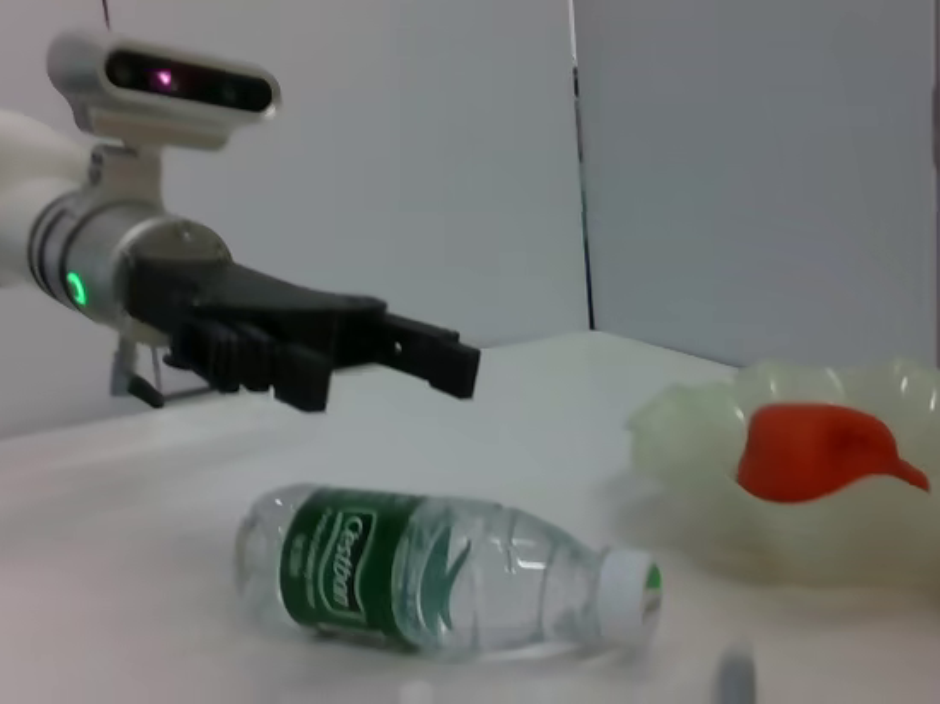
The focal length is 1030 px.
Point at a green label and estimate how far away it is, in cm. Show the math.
Position in the image: (346, 533)
Endpoints: (340, 631), (355, 490)
Size in the image = √((355 - 340)² + (631 - 490)²) = 142 px
True size ≈ 5.6 cm
Depth = focal length × true size / size in the image = 1030 × 5.6 / 142 = 40.6 cm
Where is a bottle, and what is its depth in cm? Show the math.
Position in the image: (458, 576)
Endpoints: (234, 557), (660, 595)
Size in the image = √((660 - 234)² + (595 - 557)²) = 428 px
True size ≈ 17.9 cm
Depth = focal length × true size / size in the image = 1030 × 17.9 / 428 = 43.1 cm
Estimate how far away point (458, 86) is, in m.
0.939
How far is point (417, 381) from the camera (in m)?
0.872
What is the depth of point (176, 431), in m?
0.777
